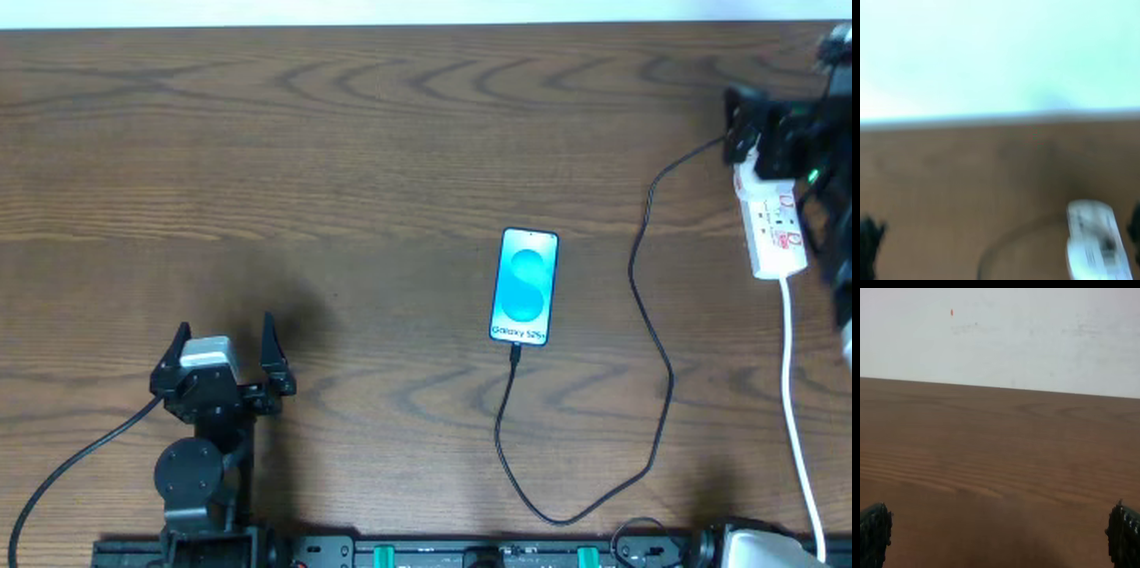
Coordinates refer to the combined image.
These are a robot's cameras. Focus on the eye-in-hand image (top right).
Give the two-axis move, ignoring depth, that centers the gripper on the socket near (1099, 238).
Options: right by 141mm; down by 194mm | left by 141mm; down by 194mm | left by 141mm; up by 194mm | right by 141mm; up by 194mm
right by 141mm; down by 194mm
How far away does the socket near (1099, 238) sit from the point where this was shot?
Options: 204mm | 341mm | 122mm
341mm
